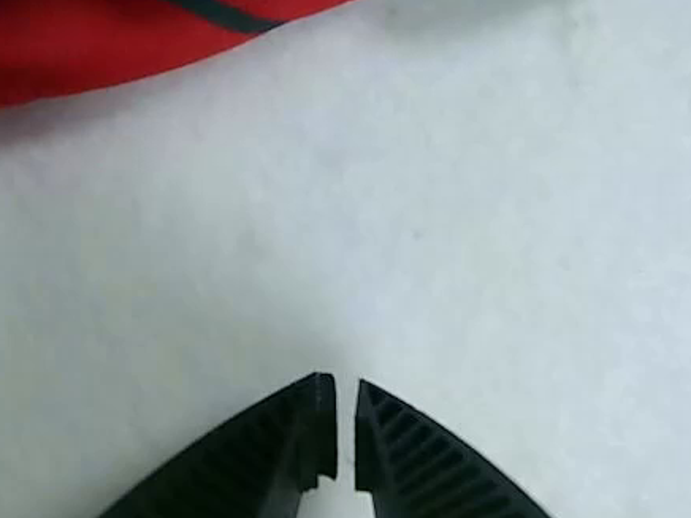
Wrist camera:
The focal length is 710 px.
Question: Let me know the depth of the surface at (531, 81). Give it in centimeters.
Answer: 13.7 centimeters

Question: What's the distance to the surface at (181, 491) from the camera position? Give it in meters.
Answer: 0.099 meters

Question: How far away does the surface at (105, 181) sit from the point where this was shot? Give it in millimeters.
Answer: 134 millimeters

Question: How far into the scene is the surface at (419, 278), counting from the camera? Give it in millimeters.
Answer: 131 millimeters

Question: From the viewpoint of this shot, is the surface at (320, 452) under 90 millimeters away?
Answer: no

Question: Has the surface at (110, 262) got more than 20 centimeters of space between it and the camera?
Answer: no

